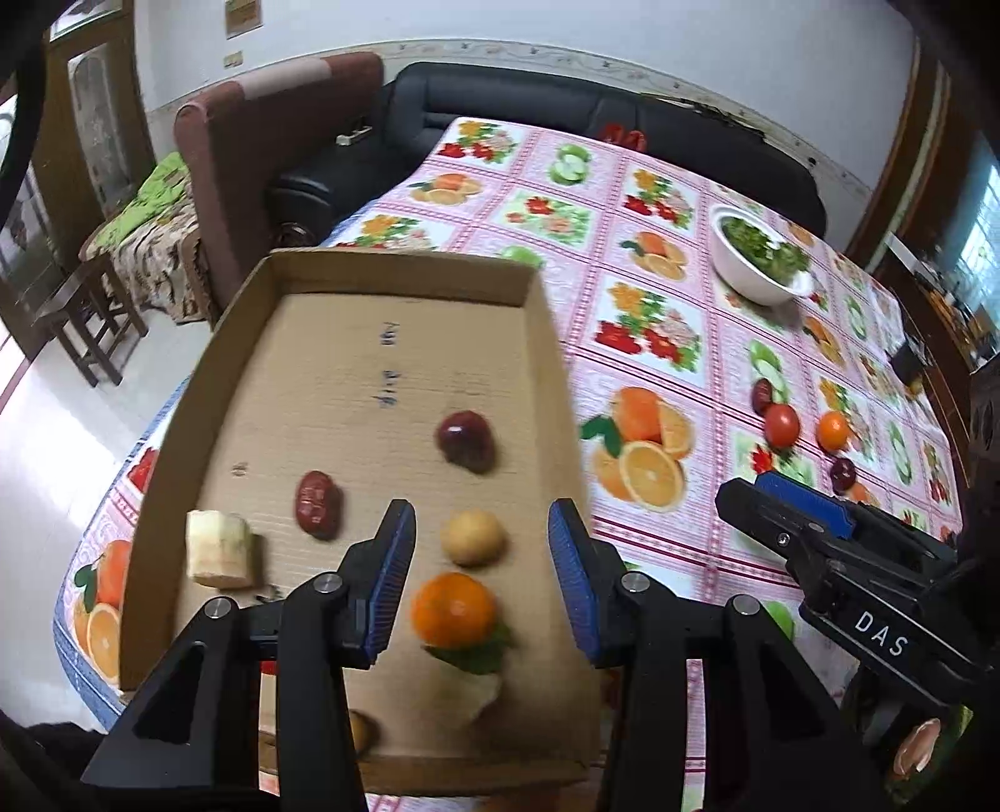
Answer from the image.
Q1. Which way would a fan aimed from the cut pale chunk at the pale round fruit at (472, 538) push the air, right or left as seen by the camera?
A1. right

Q2. To separate the dark plum from the cut pale chunk by inserting the gripper between them, on which side of the cut pale chunk does it enter in the image, left or right?
A2. right

Q3. If I flick the red date sideways toward whichever left-or-right border of the image is farthest, does it go right or left?
A3. right

Q4. Suppose a half-photo thumbnail must include the red date. Which half, right or left, should it show?
A4. left

